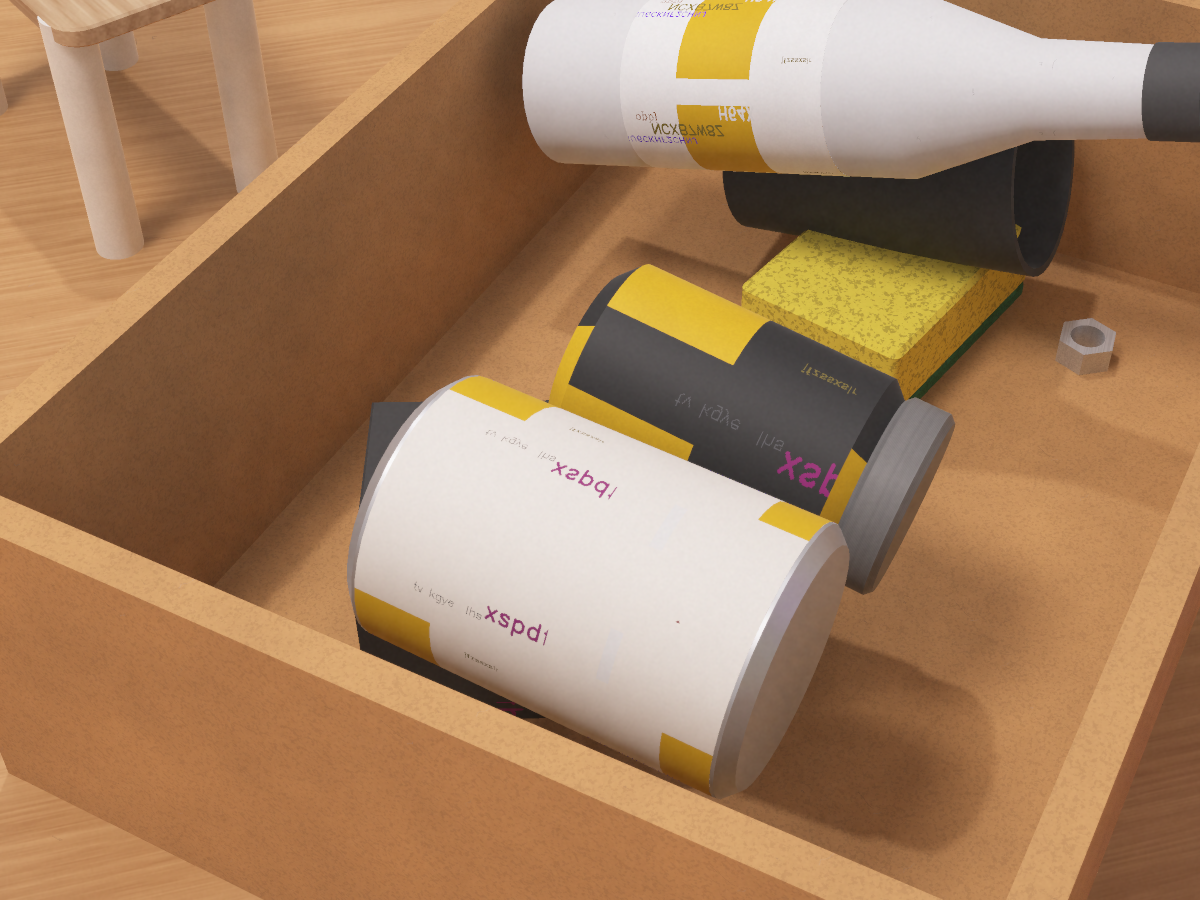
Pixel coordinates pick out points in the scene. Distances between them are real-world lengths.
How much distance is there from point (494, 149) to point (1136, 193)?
0.801 ft

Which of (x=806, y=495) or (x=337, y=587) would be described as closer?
(x=806, y=495)

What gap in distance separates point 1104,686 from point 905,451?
9.5cm

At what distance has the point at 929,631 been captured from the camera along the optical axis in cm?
57.3

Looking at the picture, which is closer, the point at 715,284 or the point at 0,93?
the point at 715,284

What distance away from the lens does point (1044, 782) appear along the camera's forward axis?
20.90 inches

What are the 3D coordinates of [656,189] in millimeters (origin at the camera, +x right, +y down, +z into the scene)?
(24, -109, 748)

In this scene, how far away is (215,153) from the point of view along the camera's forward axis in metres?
0.776

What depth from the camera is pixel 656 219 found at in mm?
733

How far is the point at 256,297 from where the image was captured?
557 millimetres

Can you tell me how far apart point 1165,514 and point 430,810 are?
0.994ft

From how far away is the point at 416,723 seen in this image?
0.404 metres

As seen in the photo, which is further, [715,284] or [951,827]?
[715,284]

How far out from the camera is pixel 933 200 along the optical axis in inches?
24.53

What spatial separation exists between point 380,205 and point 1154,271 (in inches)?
12.02

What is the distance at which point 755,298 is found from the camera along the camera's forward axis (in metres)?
0.643

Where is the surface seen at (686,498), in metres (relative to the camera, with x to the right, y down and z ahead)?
(0.021, 0.012, 0.431)

